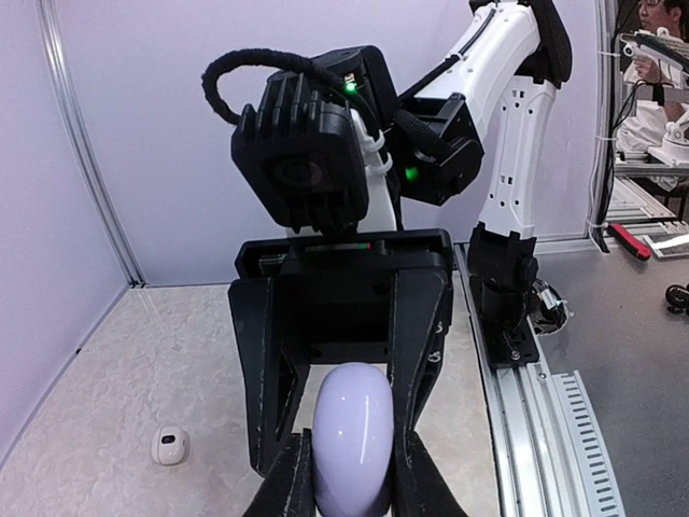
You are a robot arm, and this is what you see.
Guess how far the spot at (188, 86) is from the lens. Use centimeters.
59.8 centimeters
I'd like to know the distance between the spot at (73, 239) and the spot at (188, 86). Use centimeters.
39.6 centimeters
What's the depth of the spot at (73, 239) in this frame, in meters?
0.653 meters
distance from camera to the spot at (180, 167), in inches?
27.0 inches
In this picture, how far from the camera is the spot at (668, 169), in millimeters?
850 millimeters
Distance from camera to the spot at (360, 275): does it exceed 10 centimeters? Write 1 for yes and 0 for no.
1
